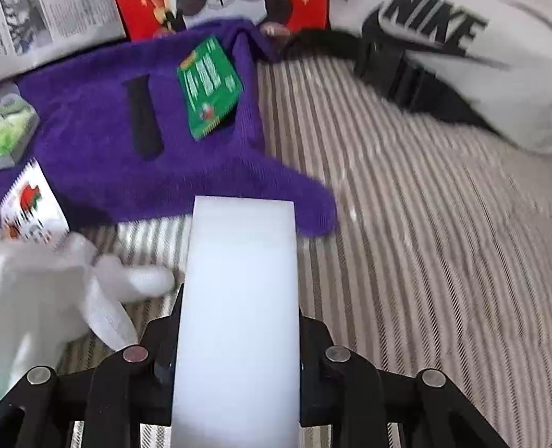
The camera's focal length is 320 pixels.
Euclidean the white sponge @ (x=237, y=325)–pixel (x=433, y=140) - 22.8 cm
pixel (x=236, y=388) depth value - 7.0 cm
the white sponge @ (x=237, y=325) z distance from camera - 7.8 cm
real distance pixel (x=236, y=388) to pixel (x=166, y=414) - 2.0 cm
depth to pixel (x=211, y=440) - 6.4 cm
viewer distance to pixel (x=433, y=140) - 23.3 cm
